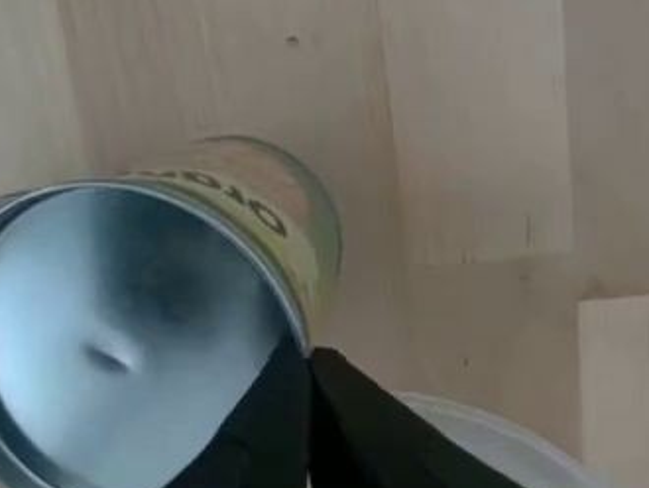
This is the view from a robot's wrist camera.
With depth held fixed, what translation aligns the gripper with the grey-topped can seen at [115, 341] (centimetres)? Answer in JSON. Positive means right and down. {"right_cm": -3.4, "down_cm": -0.5}
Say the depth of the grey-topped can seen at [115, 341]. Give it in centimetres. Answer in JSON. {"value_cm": 11.0}
